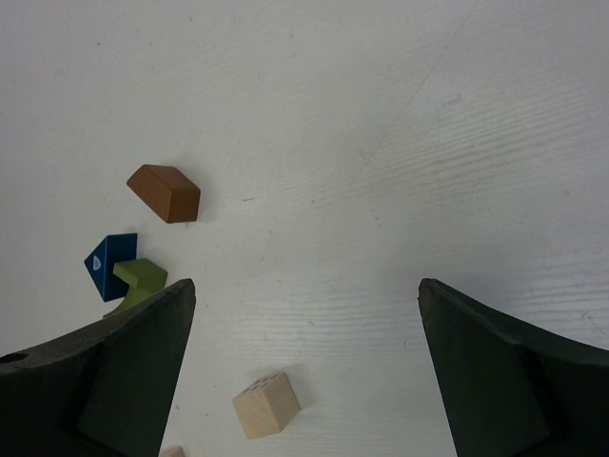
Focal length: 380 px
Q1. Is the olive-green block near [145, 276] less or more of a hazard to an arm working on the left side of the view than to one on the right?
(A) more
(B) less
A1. A

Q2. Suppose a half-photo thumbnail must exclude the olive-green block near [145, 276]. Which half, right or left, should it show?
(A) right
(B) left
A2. A

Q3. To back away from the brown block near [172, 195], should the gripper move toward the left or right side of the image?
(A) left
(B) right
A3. B

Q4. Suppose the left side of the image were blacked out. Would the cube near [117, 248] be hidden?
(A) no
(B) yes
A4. B

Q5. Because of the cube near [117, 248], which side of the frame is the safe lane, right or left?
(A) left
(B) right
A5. B

